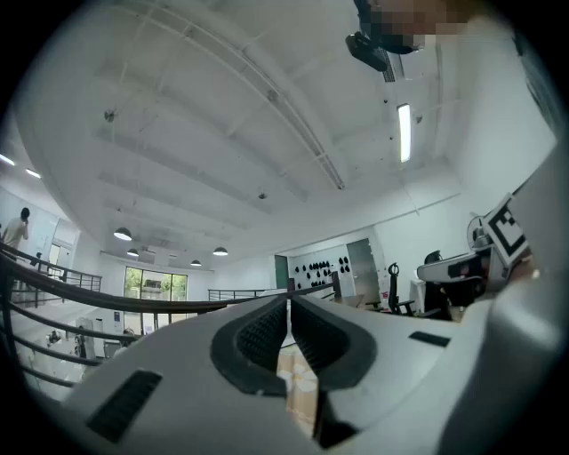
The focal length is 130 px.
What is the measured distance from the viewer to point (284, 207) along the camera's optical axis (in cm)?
449.7

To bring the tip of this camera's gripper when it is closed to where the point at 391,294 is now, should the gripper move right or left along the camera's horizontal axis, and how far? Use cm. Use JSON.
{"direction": "right", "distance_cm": 136.1}

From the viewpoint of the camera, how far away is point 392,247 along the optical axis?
2.521 metres

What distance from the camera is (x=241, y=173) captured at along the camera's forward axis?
3057 millimetres

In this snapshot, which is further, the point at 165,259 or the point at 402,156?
the point at 165,259

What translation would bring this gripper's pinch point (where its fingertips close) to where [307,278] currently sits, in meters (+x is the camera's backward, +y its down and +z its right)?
(-5.343, 2.135, 0.852)

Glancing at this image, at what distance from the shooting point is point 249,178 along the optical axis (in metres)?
3.227

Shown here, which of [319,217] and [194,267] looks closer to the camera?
[319,217]

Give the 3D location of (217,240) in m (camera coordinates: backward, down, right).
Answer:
(-5.590, 0.591, -3.104)

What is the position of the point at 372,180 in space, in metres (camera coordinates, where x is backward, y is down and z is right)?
(-3.017, -1.195, 2.188)

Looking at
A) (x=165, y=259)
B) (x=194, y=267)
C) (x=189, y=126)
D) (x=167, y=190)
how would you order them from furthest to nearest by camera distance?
(x=194, y=267) → (x=165, y=259) → (x=167, y=190) → (x=189, y=126)

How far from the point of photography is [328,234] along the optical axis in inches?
135.54

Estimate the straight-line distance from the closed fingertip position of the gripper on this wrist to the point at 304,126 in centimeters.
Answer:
236.2

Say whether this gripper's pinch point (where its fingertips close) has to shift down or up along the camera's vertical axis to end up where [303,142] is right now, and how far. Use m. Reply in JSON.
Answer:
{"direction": "up", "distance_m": 1.544}

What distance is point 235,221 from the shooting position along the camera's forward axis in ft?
16.339

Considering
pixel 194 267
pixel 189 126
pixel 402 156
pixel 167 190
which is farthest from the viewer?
pixel 194 267

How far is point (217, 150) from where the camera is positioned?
2.365 m

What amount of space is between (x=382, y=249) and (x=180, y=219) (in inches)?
245.27

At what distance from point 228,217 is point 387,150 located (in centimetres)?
510.4

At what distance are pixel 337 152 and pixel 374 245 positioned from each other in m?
3.343

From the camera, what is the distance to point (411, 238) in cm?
232.1

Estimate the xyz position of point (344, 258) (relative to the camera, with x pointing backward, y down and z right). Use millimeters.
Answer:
(-4765, 1171, 2170)

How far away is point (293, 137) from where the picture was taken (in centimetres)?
228.6

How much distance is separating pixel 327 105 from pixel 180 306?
3003 millimetres

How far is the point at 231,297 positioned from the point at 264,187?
4952mm

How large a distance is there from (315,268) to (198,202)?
16.121 feet

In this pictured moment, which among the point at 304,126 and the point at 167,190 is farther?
the point at 167,190
